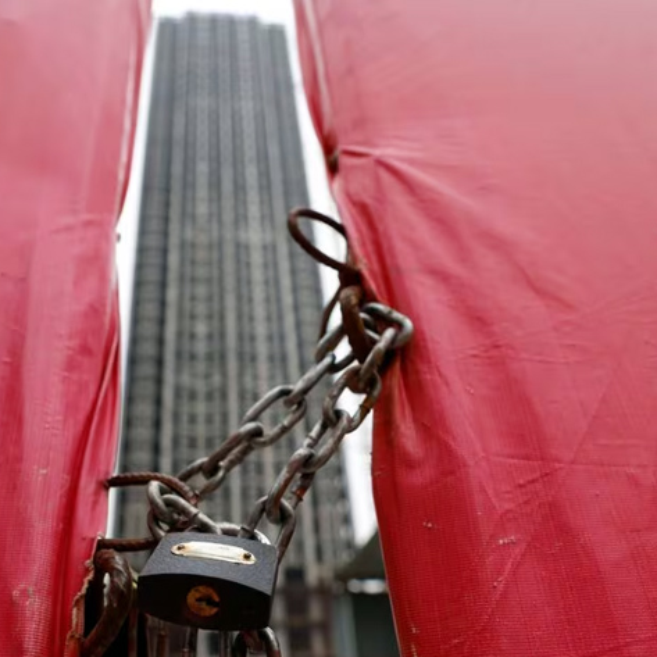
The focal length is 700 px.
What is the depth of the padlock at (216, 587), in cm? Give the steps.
Edges: (137, 581), (275, 581)
Real span ~ 5.6 cm
Span in the image = 275 - 137 = 138 px
Depth = focal length * real span / span in the image = 700 * 5.6 / 138 = 28.4 cm
